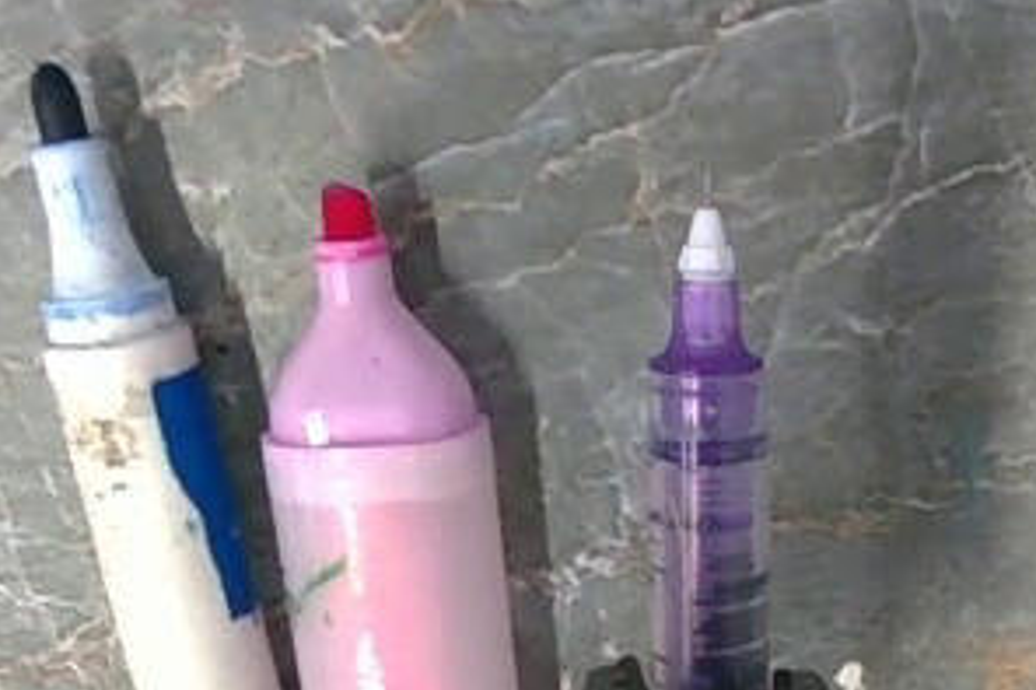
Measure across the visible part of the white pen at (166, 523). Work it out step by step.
Real size ~ 1.5 cm
Edge pixels: (96, 542), (234, 505)
Size in the image = sqrt((234 - 96)**2 + (542 - 505)**2) = 143 px
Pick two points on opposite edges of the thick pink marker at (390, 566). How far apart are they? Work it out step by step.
Real size ~ 2.3 cm
Edge pixels: (287, 579), (502, 552)
Size in the image = sqrt((502 - 287)**2 + (579 - 552)**2) = 217 px
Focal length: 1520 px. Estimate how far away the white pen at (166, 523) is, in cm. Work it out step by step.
Distance from the camera = focal length * real size / size in the image = 1520 * 1.5 / 143 = 15.9 cm
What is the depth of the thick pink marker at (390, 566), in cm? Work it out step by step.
Distance from the camera = focal length * real size / size in the image = 1520 * 2.3 / 217 = 16.1 cm
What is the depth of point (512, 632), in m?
0.173
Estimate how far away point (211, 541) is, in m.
0.158
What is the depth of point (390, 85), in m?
0.153
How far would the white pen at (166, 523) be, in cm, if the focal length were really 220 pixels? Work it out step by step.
Distance from the camera = focal length * real size / size in the image = 220 * 1.5 / 143 = 2.3 cm
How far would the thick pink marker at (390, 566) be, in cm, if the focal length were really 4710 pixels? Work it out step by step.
Distance from the camera = focal length * real size / size in the image = 4710 * 2.3 / 217 = 49.9 cm
